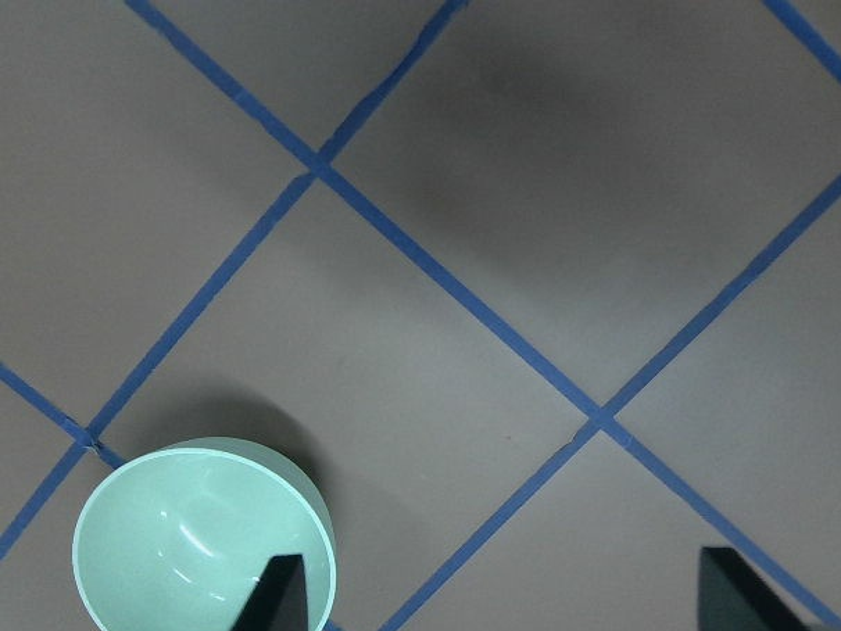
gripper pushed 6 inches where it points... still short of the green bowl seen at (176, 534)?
yes
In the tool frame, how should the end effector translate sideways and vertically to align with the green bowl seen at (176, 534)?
7.3 inches left, 3.8 inches down
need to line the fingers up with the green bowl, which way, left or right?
left
